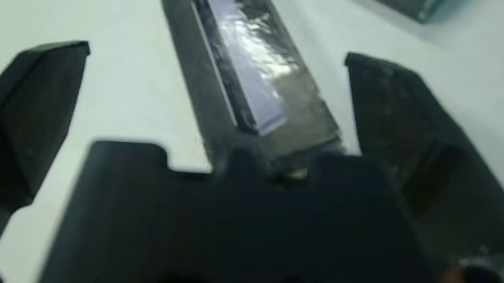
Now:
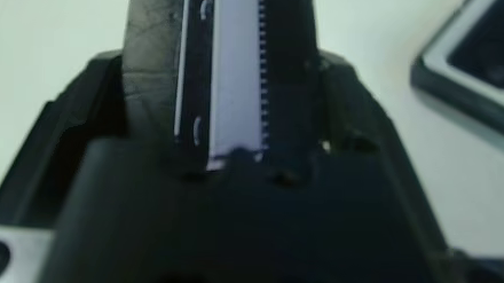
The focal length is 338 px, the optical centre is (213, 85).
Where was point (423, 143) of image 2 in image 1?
[345, 33]
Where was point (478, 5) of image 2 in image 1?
out of view
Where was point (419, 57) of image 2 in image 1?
out of view
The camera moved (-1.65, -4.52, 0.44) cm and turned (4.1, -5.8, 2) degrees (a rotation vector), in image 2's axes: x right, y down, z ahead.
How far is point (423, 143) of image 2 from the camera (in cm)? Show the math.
In image 1: (345, 33)
Lens distortion: small
With the camera's turn undone = (345, 33) rotated by (-4.1, 5.8, -2) degrees = (383, 50)
Disparity in y = 50 − 143 = -93 px
Pixels from centre = 50 − 85 = -35 px
Depth = (focal length × move down − pixels from centre × move ahead) ÷ disparity = (338 × (-4.52) − (-35) × 0.44) ÷ (-93) = (-1527.76 − (-15.4)) ÷ (-93) = -1512.36 ÷ (-93) = 16.3 cm
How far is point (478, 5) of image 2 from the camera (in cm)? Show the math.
In image 1: out of view, so can't triangulate
Depth ≈ 16.0 cm
